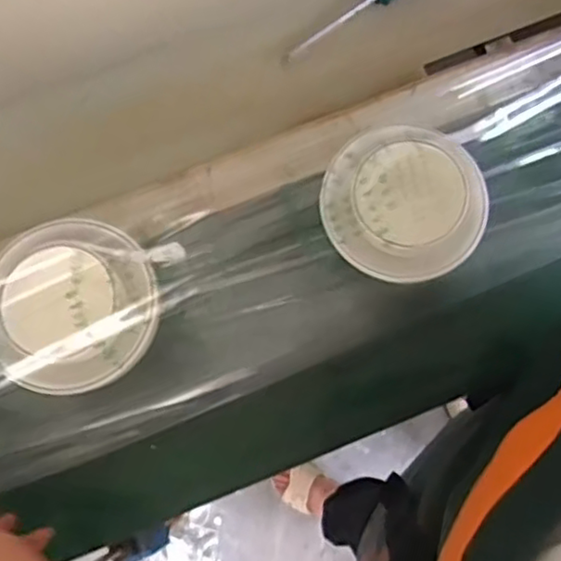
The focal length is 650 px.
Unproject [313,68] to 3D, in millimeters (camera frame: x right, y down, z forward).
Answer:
(31, -183, 570)

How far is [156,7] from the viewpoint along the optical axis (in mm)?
551

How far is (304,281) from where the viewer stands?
19.36 inches

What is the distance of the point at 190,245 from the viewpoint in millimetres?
496

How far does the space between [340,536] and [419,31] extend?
855mm

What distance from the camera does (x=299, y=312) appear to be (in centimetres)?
49.1

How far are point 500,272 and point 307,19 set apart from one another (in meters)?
0.296

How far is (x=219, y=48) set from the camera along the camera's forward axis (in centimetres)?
58.6

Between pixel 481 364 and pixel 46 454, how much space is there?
0.308 meters

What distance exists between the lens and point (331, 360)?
48.5 centimetres

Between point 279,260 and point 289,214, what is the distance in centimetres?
3.5

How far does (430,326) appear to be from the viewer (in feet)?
1.579

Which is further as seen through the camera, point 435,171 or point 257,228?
point 257,228

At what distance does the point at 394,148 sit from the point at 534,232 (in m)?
0.132

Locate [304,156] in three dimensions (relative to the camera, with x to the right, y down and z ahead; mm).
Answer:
(20, -94, 502)

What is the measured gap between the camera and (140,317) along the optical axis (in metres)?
0.413

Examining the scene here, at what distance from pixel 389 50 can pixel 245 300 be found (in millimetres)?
262

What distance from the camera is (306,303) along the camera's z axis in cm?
49.0

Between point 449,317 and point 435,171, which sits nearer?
point 435,171

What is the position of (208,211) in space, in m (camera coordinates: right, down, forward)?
(-0.052, -0.051, 0.497)
